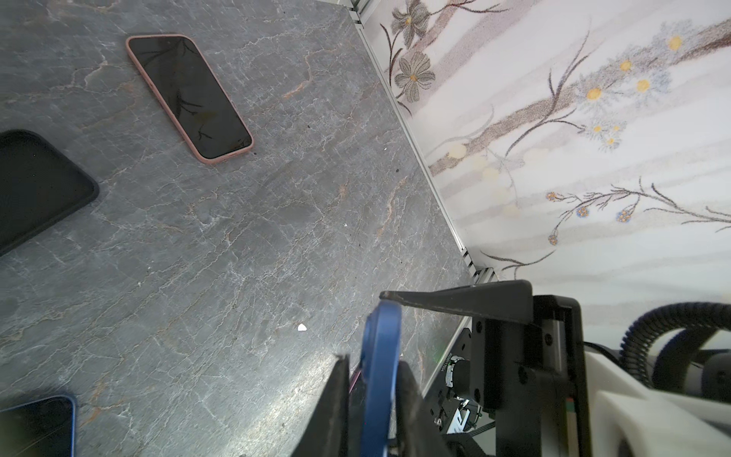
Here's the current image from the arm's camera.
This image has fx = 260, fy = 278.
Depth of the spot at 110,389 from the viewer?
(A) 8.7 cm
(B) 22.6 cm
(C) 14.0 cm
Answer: B
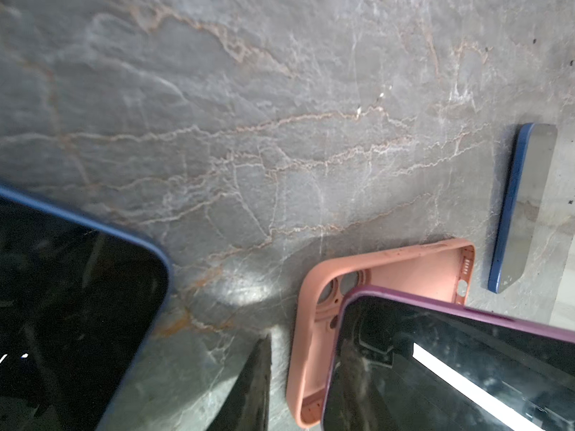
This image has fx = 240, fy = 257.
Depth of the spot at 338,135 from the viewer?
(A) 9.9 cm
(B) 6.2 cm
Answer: A
